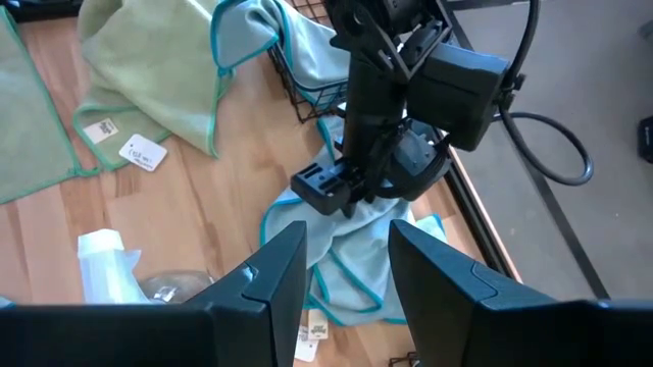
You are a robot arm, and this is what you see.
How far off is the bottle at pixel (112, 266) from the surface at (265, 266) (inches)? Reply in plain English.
The Euclidean distance from the surface at (265, 266) to the bottle at pixel (112, 266) measures 4.9 inches.
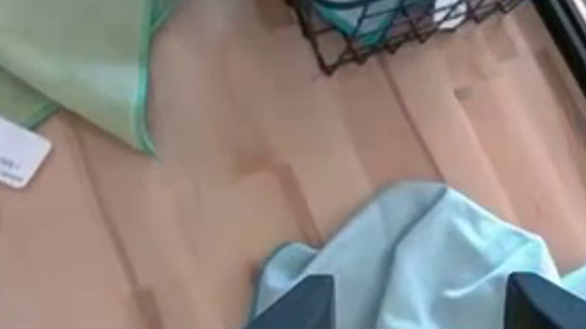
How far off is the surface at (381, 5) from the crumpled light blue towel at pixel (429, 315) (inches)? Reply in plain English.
The Euclidean distance from the crumpled light blue towel at pixel (429, 315) to the surface at (381, 5) measures 8.3 inches.
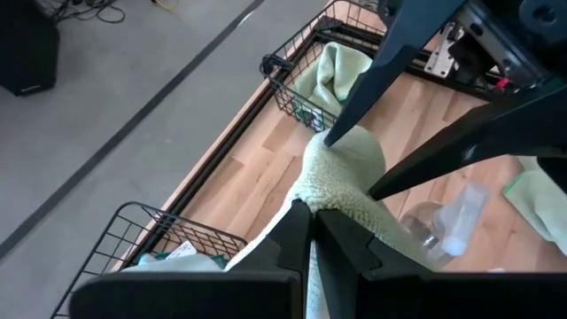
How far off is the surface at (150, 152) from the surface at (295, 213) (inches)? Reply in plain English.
The Euclidean distance from the surface at (295, 213) to the surface at (150, 152) measures 68.0 inches.
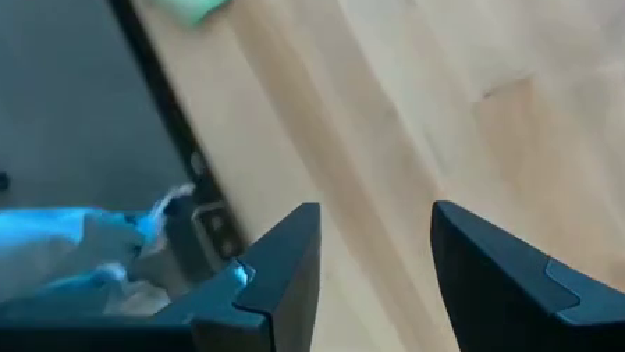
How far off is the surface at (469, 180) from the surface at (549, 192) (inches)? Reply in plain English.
The Euclidean distance from the surface at (549, 192) to the surface at (469, 180) measures 2.0 inches.
